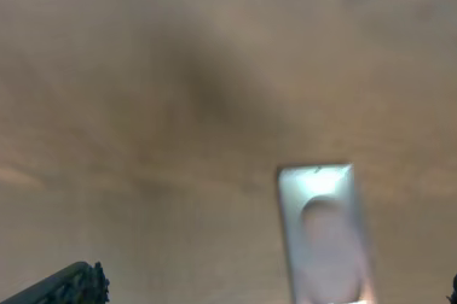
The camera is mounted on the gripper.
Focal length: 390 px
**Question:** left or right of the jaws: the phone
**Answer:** Right

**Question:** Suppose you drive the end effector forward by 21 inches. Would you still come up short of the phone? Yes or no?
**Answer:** No

